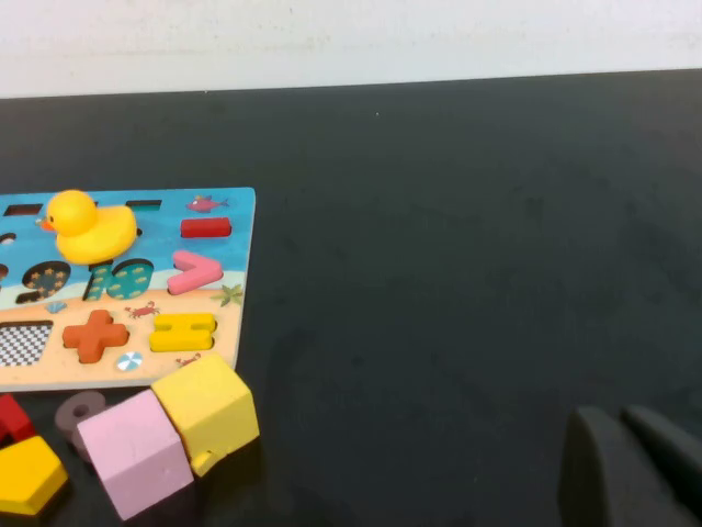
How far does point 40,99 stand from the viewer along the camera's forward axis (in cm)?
54.4

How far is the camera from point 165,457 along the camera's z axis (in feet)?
0.857

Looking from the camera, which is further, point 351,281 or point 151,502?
point 351,281

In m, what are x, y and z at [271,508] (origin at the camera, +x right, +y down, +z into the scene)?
(-0.029, 0.097, 0.271)

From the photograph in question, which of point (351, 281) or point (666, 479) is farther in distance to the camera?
point (351, 281)

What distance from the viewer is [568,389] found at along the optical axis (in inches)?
12.28

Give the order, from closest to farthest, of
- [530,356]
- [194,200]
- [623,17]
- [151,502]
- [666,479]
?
[666,479], [151,502], [530,356], [194,200], [623,17]

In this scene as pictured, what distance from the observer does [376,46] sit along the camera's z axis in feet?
1.774

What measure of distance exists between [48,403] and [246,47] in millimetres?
339

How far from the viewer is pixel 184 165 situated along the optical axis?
46.6cm

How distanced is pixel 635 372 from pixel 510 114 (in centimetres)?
25.2

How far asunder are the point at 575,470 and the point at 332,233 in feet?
1.000

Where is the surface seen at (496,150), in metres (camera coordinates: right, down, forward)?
(0.109, -0.085, 0.468)

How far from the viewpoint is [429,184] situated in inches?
17.30

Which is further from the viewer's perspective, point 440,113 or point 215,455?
point 440,113

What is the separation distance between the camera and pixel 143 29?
1.750 ft

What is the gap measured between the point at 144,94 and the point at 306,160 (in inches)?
6.71

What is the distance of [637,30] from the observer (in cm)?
53.2

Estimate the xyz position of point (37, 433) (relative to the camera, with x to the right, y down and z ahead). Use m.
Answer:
(-0.139, 0.074, 0.305)

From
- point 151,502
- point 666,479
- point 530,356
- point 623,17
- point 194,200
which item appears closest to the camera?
point 666,479

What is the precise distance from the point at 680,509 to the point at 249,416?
22.3 cm

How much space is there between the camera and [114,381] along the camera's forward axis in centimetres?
32.1

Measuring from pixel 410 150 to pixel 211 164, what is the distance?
0.141 m
